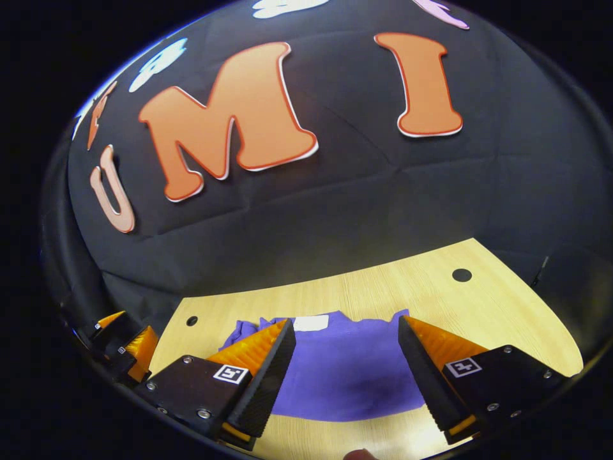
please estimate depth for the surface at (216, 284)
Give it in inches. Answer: 24.1 inches
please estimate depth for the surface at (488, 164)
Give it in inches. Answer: 12.9 inches
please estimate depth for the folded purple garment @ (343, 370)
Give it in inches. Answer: 11.5 inches
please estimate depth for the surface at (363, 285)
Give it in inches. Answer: 20.4 inches
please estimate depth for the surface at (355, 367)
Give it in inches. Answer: 11.6 inches
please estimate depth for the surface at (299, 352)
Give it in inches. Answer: 14.3 inches
